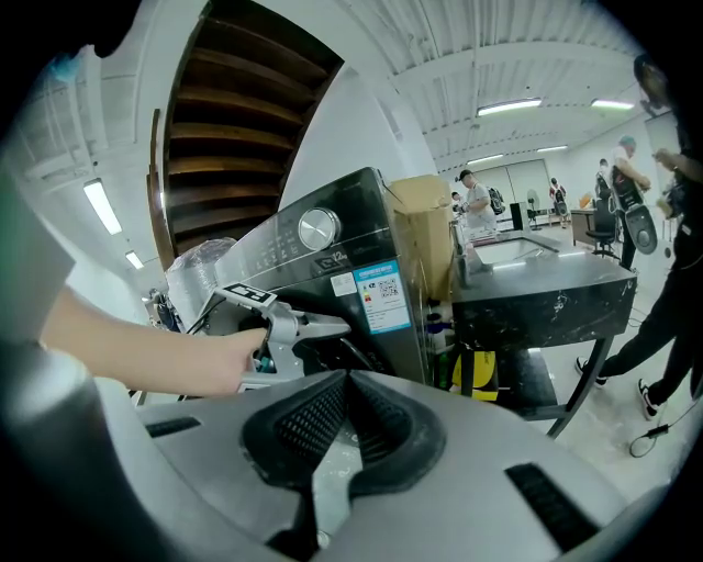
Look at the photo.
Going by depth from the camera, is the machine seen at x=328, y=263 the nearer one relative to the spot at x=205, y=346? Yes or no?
No
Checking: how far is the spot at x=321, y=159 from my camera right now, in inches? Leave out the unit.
53.1
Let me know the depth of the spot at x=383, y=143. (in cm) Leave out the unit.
109.3
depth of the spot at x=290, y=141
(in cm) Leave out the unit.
132.0
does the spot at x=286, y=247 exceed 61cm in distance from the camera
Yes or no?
No
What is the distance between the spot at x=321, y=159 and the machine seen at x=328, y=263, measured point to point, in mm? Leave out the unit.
1633
